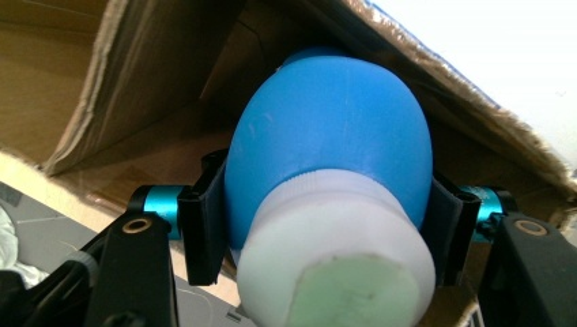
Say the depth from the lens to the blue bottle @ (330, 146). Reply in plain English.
0.076 m or so.
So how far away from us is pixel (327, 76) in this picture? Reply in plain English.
Maybe 0.081 m.
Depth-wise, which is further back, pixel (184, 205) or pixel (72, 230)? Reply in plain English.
Pixel (72, 230) is further away.
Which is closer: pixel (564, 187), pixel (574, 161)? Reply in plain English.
The nearer one is pixel (564, 187).
